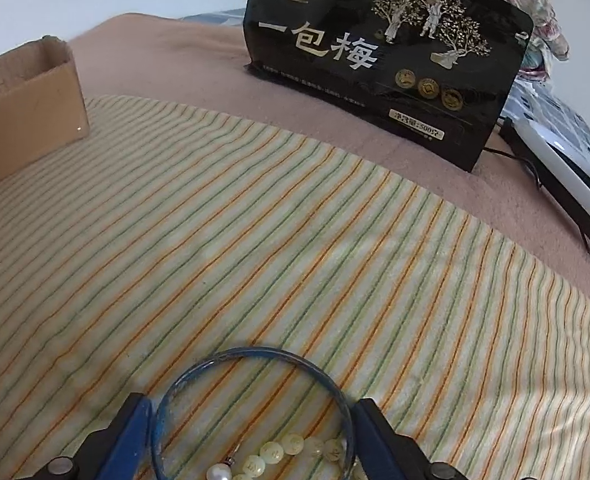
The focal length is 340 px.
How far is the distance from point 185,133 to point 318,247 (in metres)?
0.13

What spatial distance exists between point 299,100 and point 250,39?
86 mm

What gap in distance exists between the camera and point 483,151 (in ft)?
0.95

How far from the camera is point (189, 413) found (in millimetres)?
102

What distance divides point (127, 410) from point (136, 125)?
0.680 feet

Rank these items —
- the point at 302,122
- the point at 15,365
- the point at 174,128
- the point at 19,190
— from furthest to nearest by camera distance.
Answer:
the point at 302,122 → the point at 174,128 → the point at 19,190 → the point at 15,365

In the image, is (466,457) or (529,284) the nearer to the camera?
(466,457)

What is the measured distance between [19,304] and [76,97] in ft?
0.48

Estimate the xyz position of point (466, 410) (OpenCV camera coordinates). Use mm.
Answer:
(74, 65, 116)

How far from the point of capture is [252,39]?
0.29 metres

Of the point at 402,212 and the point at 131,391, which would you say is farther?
the point at 402,212

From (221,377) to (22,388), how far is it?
0.275 feet

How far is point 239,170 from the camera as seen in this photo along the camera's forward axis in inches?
7.62

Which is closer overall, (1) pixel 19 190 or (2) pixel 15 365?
(2) pixel 15 365

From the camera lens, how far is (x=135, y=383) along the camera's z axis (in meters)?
0.11

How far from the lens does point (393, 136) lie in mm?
262

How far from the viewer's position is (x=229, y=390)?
0.362 ft

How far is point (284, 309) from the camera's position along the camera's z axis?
137mm

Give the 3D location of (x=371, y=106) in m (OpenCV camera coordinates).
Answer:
(0.066, -0.113, 0.267)

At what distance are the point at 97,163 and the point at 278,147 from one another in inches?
4.60

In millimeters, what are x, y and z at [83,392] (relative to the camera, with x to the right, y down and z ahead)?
(-78, 54, 99)

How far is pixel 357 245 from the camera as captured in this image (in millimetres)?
167

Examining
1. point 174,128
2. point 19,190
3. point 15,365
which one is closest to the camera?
point 15,365
